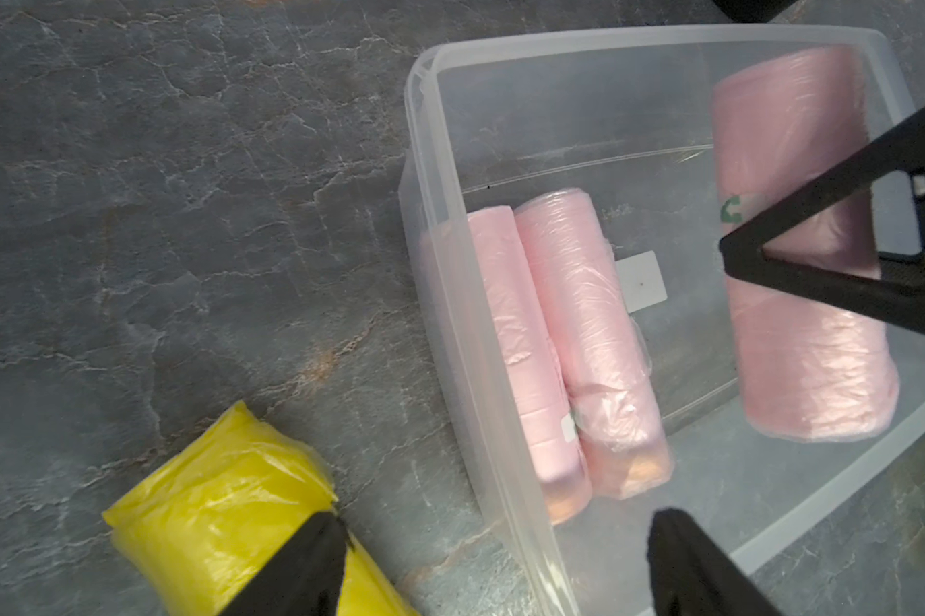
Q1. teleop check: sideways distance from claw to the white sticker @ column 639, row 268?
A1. That's 0.094 meters to the right.

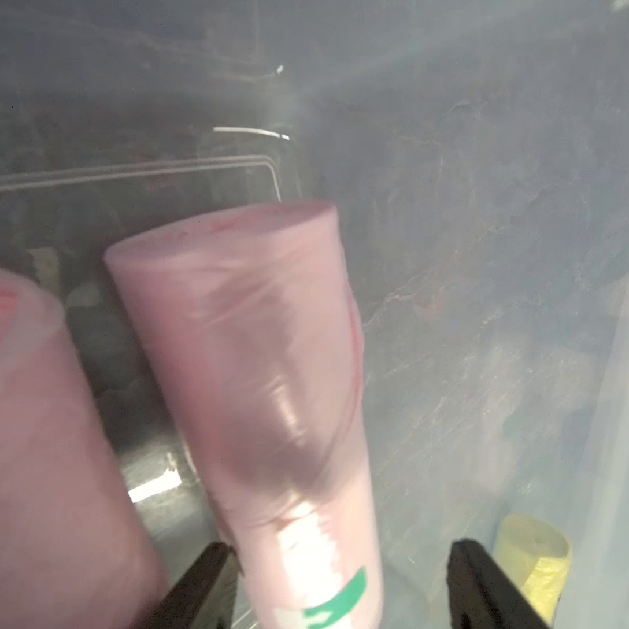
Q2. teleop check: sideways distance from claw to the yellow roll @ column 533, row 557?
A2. That's 0.141 meters to the right.

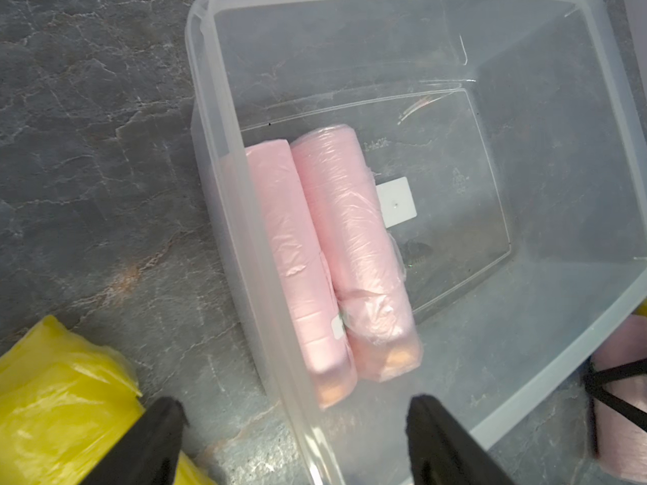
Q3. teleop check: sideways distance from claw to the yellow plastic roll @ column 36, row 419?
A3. That's 0.090 meters to the left.

